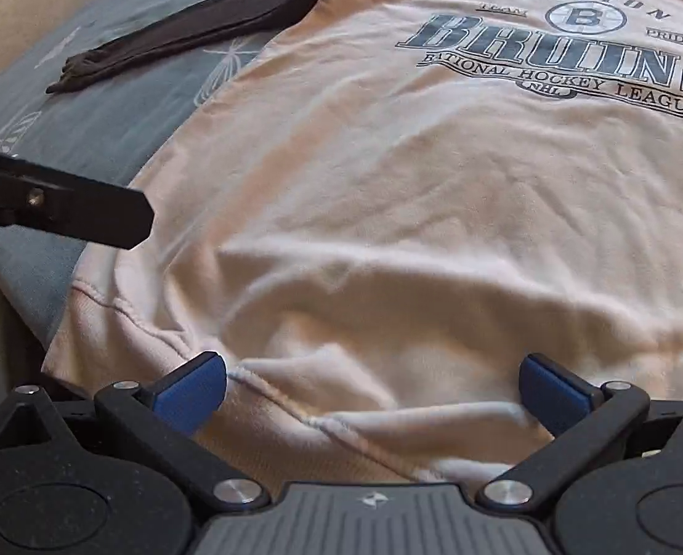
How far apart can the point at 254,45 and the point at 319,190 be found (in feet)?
0.708

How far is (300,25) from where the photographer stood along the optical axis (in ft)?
1.112

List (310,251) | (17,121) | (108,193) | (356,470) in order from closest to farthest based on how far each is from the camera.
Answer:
1. (108,193)
2. (356,470)
3. (310,251)
4. (17,121)

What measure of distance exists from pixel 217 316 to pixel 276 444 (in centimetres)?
6.9

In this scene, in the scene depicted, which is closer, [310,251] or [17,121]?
[310,251]

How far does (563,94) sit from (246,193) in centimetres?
18.0

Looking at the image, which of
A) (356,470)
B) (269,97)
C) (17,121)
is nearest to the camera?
(356,470)

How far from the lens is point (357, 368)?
0.532ft

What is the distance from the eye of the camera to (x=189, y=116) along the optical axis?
311mm

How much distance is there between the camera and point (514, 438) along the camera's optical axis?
129 mm

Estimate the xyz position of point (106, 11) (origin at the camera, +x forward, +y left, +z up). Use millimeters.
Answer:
(736, 495, 534)

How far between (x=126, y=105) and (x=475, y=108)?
321 millimetres

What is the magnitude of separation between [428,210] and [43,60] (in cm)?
90.1

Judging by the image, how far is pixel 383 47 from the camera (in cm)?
29.1

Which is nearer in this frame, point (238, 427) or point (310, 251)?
point (238, 427)

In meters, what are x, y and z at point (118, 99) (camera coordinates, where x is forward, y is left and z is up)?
(0.392, 0.224, 0.172)

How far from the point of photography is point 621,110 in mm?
194

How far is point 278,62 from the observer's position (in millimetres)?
312

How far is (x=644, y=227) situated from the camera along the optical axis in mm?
157

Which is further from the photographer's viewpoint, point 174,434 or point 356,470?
point 356,470

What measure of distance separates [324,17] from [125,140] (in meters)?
0.194

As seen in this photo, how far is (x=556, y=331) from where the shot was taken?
142 mm

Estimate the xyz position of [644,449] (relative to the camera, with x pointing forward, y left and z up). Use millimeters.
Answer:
(75, -62, -37)
